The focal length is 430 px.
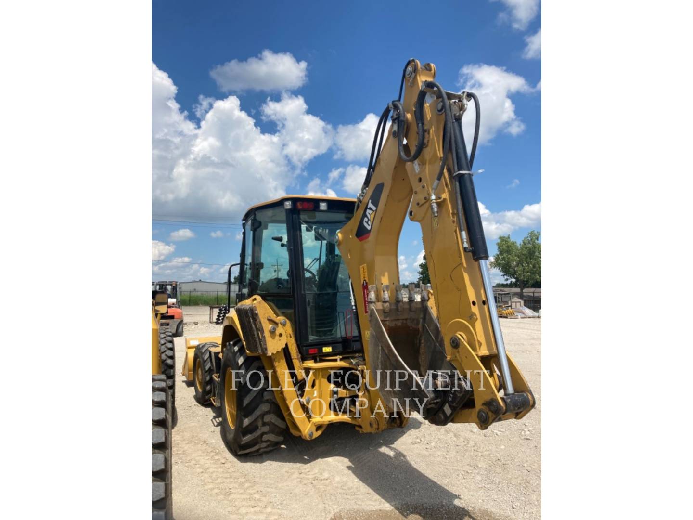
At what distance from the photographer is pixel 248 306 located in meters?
4.45

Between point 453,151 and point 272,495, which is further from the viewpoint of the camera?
point 272,495

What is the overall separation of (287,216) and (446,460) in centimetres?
305

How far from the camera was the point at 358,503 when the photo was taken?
143 inches

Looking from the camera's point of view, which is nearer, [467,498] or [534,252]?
[467,498]

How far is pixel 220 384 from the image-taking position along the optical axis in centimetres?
524

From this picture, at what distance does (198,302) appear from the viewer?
3366cm

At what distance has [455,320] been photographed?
3.09m

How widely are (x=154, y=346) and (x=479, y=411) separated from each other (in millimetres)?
3638

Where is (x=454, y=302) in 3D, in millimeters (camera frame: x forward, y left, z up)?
(3137, -783, -305)

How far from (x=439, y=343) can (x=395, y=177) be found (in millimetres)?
1484

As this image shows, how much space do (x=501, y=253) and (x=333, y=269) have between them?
129 feet

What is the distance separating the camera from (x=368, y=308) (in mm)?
3758

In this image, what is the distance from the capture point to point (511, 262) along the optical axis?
132 feet

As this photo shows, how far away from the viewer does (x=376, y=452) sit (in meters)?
4.61

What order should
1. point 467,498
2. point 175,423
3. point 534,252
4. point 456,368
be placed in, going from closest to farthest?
point 456,368 → point 467,498 → point 175,423 → point 534,252

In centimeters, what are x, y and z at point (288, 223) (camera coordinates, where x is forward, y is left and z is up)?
(473, 63, 40)

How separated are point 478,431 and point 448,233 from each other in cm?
311

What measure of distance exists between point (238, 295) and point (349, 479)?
9.64ft

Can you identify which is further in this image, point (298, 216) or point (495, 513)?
point (298, 216)

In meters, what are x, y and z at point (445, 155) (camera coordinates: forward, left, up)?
(3.16, -0.73, 0.76)

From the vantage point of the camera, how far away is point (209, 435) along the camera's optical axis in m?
5.31

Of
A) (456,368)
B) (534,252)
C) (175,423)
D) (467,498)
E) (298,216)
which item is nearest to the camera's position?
(456,368)
